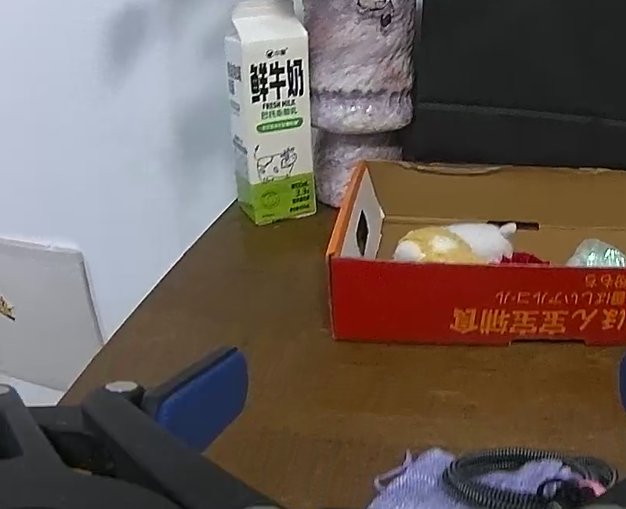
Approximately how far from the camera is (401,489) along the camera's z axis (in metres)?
0.297

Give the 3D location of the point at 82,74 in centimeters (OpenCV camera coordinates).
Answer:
(-35.9, -25.9, 81.0)

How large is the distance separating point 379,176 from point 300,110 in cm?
10.8

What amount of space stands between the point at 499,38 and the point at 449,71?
0.063 metres

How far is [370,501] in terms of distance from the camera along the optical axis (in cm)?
29.9

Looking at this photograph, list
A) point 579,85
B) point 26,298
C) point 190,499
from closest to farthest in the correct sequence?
point 190,499 < point 579,85 < point 26,298

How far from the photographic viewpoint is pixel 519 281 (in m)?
0.385

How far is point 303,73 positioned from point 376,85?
7.7cm

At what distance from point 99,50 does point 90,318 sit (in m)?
0.467

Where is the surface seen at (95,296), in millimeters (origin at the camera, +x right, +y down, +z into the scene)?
(-390, 77, 989)

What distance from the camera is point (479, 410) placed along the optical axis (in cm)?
35.7

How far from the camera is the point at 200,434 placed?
12.2cm

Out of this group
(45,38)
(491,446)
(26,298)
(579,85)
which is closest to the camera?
(491,446)

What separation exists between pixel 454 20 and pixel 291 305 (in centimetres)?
32.8

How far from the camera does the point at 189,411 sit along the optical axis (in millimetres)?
118

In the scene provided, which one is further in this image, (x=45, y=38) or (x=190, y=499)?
(x=45, y=38)

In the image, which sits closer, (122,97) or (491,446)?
(491,446)

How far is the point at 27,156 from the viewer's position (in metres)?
0.903

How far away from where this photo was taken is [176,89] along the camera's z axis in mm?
781

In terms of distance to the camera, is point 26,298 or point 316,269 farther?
point 26,298

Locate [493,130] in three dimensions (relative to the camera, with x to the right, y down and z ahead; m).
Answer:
(0.188, -0.130, 0.585)

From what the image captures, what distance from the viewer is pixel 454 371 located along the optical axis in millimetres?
397

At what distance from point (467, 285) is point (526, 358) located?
7.2 cm
